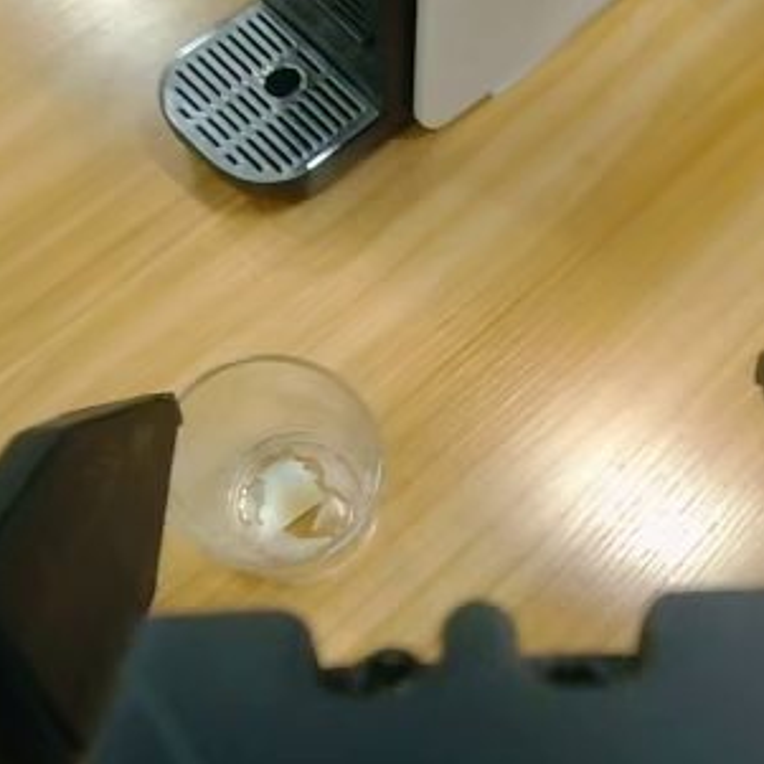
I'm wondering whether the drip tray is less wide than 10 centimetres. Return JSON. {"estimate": true}
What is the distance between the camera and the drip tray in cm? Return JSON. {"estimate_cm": 33.8}
